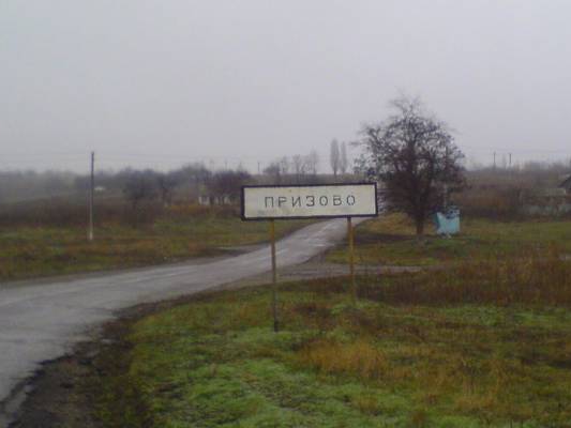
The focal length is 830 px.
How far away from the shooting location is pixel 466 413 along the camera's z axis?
22.5ft

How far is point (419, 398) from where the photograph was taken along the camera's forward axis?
7477 mm

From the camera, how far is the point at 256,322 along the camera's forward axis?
44.2 ft

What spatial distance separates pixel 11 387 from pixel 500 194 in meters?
70.8

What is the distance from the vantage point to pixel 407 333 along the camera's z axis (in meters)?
12.1

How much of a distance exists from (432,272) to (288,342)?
42.0ft

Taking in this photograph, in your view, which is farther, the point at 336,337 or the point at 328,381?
the point at 336,337

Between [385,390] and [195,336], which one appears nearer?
[385,390]

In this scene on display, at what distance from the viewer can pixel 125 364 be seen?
10840 millimetres

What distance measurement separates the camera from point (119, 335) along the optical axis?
45.1 feet

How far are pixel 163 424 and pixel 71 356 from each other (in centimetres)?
472

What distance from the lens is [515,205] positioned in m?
68.7

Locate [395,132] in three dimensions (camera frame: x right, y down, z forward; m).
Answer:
(4.90, -3.64, 36.36)

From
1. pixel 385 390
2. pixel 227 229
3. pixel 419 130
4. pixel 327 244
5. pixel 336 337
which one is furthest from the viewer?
pixel 227 229

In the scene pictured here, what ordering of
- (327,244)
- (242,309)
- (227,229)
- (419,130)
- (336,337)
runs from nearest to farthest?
1. (336,337)
2. (242,309)
3. (419,130)
4. (327,244)
5. (227,229)

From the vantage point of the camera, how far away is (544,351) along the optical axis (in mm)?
10519

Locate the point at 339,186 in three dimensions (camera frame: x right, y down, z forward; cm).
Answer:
(85, -43, 1308)

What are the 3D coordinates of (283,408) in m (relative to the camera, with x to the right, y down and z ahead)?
(-0.02, 1.73, 7.38)

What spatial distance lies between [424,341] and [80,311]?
8.22m

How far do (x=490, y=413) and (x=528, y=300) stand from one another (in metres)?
10.5

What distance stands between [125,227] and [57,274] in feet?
98.3

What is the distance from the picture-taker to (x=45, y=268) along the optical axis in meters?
29.3

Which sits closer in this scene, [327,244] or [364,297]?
[364,297]
